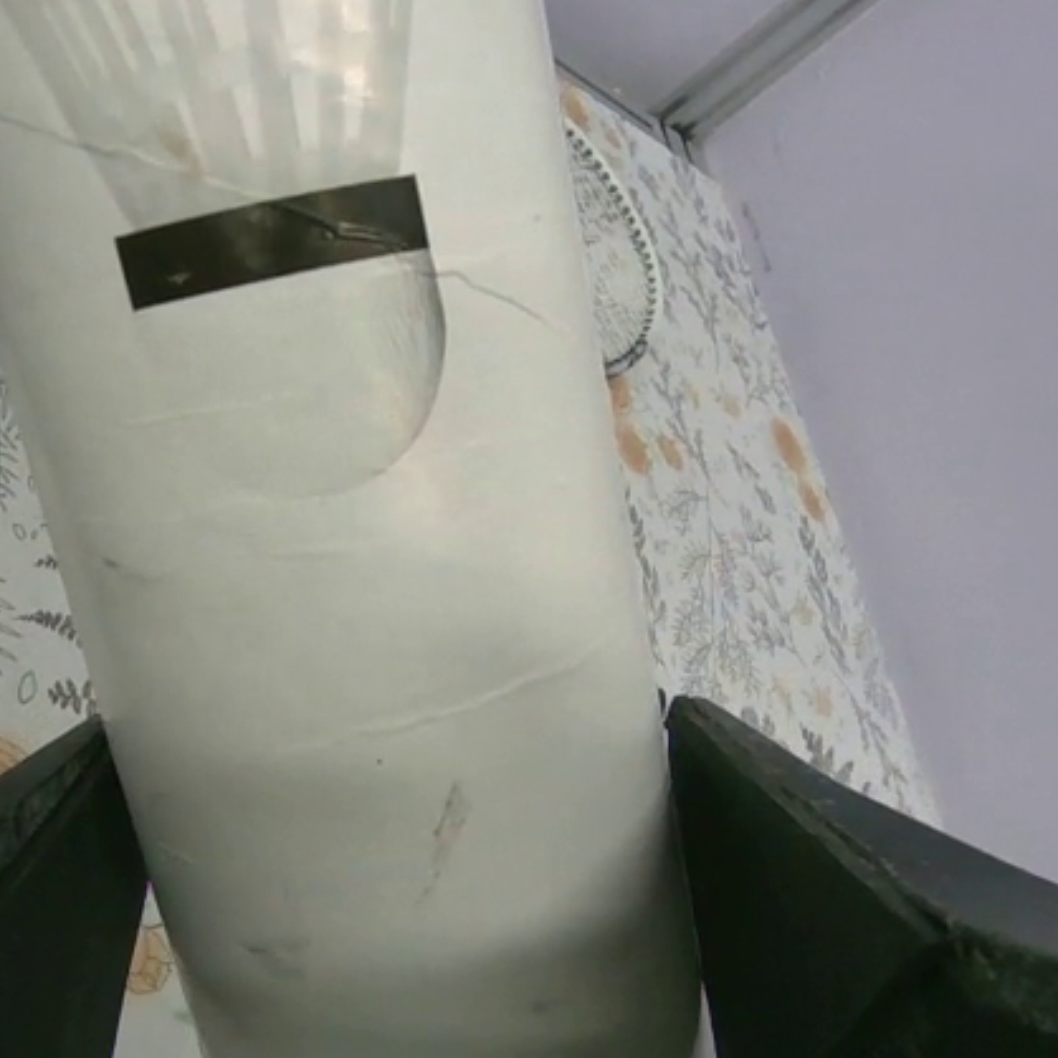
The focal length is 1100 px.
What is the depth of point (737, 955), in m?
0.111
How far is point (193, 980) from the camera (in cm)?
12.0
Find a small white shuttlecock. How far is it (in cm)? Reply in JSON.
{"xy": [224, 72], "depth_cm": 9.0}
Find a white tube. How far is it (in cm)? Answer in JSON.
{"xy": [322, 449], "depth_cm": 9.7}
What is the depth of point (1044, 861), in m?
0.639
